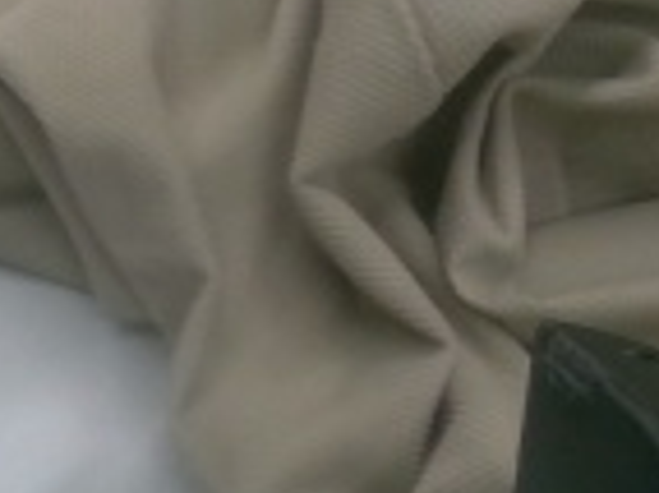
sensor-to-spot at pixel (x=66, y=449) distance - 135 millimetres
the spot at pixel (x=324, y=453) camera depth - 125 millimetres
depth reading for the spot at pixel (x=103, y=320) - 151 millimetres
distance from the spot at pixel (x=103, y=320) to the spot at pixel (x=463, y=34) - 65 millimetres
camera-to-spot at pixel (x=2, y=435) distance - 134 millimetres
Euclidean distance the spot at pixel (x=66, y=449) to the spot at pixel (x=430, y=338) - 52 millimetres
